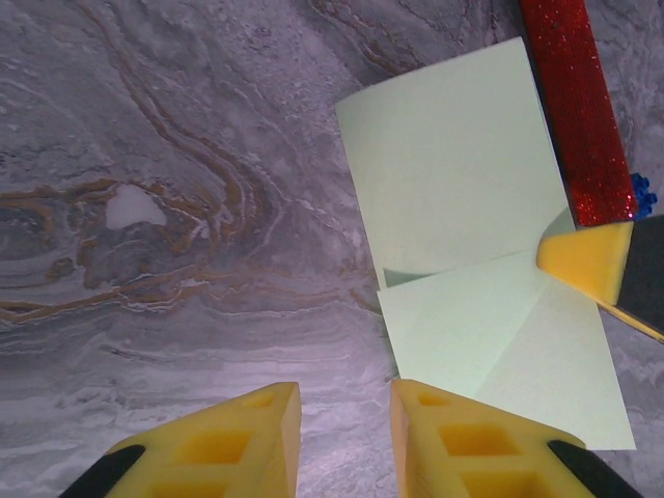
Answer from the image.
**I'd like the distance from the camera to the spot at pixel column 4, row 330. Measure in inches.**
5.3

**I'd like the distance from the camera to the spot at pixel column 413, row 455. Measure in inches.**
2.7

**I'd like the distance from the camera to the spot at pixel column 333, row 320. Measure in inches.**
7.9

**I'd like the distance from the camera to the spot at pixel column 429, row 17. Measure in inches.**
10.4

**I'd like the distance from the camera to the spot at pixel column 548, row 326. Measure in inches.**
7.7

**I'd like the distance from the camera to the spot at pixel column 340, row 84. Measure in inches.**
8.7

